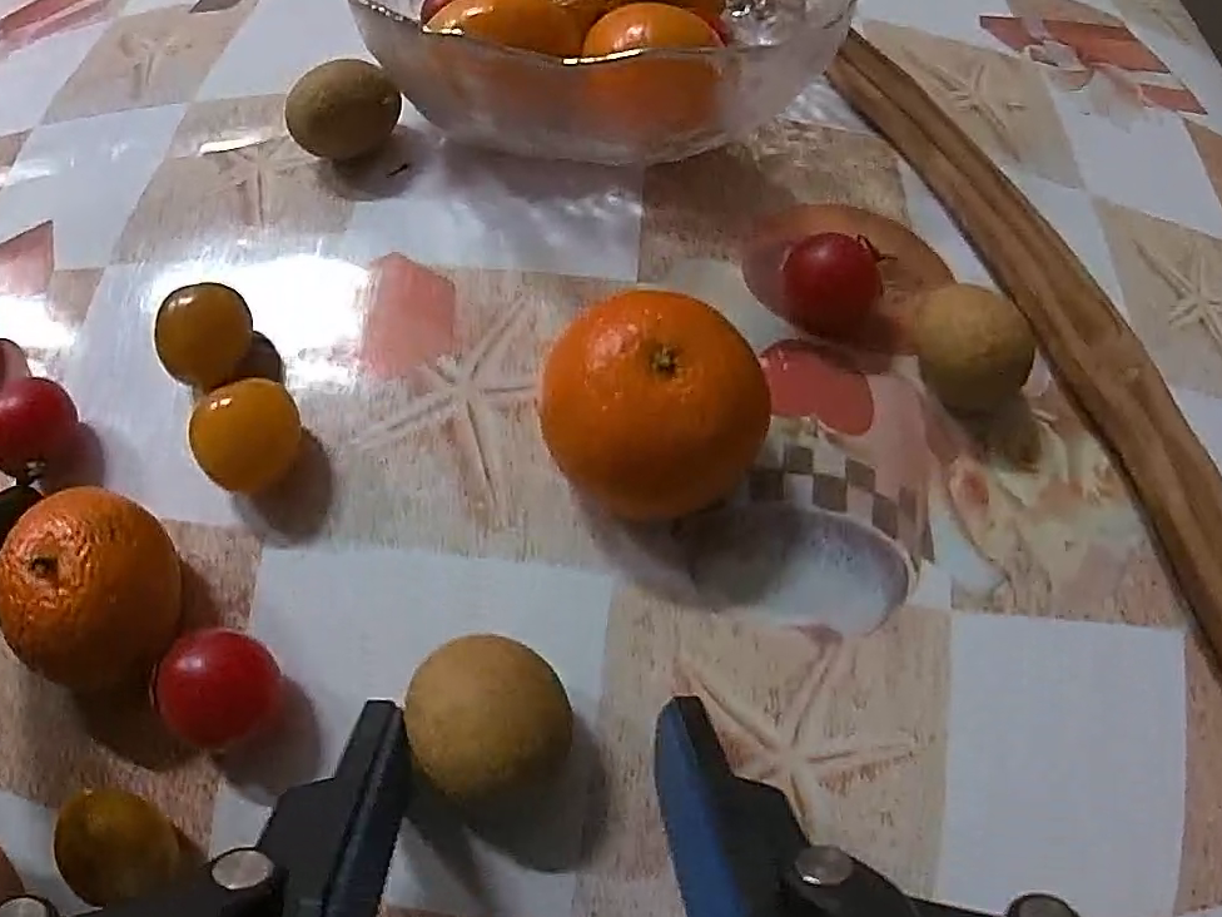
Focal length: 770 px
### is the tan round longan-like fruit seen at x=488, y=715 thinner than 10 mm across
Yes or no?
No.

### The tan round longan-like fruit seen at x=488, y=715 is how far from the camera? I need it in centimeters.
11.0 cm.

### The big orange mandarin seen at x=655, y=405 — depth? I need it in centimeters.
11.4 cm.

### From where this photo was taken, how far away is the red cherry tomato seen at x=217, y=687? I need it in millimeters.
115 mm.

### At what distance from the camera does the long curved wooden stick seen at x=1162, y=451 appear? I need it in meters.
0.125 m.

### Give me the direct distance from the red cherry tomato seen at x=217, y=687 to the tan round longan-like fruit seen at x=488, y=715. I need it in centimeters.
4.5 cm.

